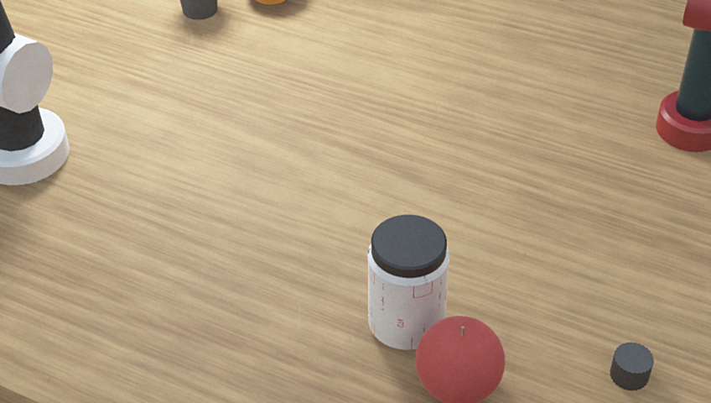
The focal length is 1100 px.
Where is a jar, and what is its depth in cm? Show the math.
Pixel: (407, 280)
Edge pixels: (408, 215), (408, 349)
Size in pixels = 349 - 215 = 134 px
Real size: about 13.0 cm
Distance from the camera = focal length * real size / size in pixels = 1100 * 13.0 / 134 = 106.7 cm
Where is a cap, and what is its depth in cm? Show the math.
Pixel: (631, 366)
Edge pixels: (626, 388), (637, 344)
Size in pixels = sqrt((637 - 626)^2 + (388 - 344)^2) = 45 px
Real size: about 4.2 cm
Distance from the camera = focal length * real size / size in pixels = 1100 * 4.2 / 45 = 102.7 cm
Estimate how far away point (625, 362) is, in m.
1.00
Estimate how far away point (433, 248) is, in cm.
98.3
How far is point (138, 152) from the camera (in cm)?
125.5
